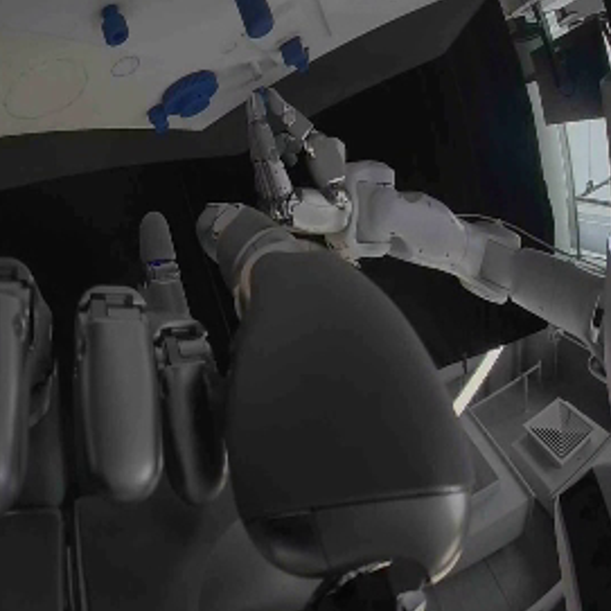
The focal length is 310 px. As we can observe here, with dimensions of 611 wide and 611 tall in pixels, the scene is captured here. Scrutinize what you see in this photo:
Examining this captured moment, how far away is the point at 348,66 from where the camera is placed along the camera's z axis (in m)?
0.45

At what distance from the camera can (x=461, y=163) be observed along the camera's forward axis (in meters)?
1.25

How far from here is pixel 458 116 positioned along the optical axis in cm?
118.4

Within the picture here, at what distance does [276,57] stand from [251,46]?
0.04m

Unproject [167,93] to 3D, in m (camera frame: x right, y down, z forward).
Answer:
(-0.124, -0.164, 0.238)

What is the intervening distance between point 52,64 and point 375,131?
1.19 m

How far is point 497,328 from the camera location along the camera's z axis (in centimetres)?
153.2

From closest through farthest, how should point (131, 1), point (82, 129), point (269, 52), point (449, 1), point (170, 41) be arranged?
point (131, 1), point (170, 41), point (82, 129), point (269, 52), point (449, 1)

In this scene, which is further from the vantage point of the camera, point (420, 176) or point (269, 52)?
point (420, 176)

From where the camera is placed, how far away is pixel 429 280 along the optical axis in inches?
56.34

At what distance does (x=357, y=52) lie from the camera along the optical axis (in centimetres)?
40.2

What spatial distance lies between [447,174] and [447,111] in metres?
0.22

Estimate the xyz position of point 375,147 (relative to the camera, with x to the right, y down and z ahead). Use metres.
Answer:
(0.296, -0.493, 1.147)

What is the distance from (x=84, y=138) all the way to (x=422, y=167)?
1286 mm

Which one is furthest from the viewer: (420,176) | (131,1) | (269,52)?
(420,176)

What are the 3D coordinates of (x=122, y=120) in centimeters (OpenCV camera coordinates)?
(-17.8, -15.2, 24.2)

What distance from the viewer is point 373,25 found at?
31.3 centimetres

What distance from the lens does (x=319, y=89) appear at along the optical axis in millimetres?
515

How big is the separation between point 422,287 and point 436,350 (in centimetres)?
31.2

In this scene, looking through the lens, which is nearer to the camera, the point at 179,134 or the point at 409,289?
the point at 179,134

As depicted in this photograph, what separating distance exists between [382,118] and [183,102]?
42.09 inches

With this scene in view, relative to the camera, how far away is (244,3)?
0.12 meters
